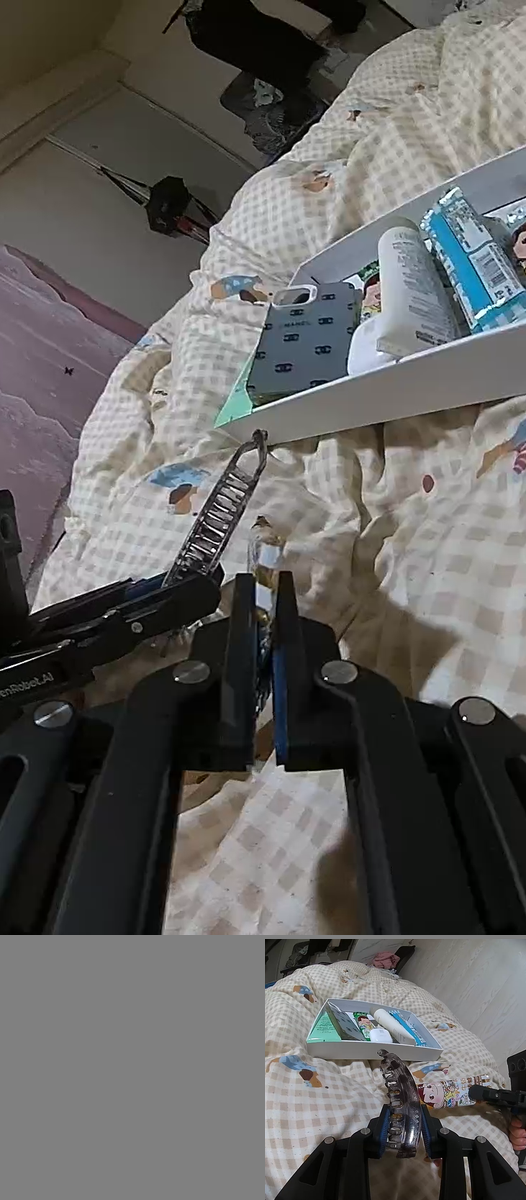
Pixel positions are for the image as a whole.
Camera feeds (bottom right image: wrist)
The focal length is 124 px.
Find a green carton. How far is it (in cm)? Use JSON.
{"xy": [324, 1027], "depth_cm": 16.1}
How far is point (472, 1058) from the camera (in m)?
0.26
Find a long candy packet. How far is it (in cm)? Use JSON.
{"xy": [442, 1093], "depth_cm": 14.8}
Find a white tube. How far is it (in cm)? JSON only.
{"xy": [391, 1023], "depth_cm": 24.7}
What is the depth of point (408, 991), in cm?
37.2
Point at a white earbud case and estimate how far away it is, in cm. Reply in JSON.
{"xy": [380, 1035], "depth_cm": 23.0}
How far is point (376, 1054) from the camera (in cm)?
20.8
